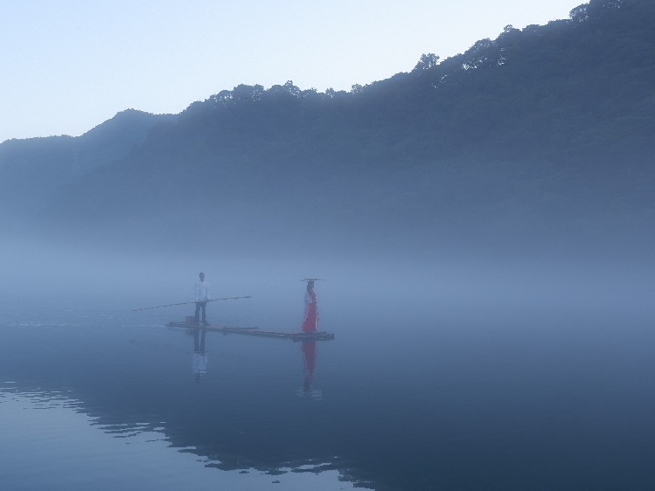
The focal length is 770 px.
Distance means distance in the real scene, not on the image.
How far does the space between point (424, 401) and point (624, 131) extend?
64.5m

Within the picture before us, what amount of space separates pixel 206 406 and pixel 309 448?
4.00 metres

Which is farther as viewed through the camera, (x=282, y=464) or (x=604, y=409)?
(x=604, y=409)

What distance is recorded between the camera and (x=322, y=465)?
13.5 m

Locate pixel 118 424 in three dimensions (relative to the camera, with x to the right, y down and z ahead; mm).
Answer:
(-4312, 3690, 15788)

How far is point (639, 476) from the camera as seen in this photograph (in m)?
13.7

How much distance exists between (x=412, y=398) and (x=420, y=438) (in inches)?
162

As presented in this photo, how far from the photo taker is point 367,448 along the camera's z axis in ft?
48.3

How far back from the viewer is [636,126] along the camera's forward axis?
7643 cm

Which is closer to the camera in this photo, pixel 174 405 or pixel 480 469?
pixel 480 469

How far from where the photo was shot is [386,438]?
51.2 ft

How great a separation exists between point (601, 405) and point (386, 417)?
608cm

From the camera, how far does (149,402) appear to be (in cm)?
1808

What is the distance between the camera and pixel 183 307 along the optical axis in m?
53.0

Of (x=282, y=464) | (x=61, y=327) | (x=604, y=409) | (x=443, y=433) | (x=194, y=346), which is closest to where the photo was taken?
(x=282, y=464)

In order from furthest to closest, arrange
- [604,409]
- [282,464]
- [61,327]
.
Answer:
1. [61,327]
2. [604,409]
3. [282,464]

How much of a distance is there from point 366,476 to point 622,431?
7093mm

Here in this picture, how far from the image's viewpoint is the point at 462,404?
1944 centimetres

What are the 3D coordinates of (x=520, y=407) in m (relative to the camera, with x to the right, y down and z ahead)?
(4.75, 3.99, 19.24)

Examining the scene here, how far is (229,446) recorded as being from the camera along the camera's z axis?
14483 mm

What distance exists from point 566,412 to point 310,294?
11.6 m

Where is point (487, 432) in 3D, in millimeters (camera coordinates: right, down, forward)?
(3380, 3950, 16514)
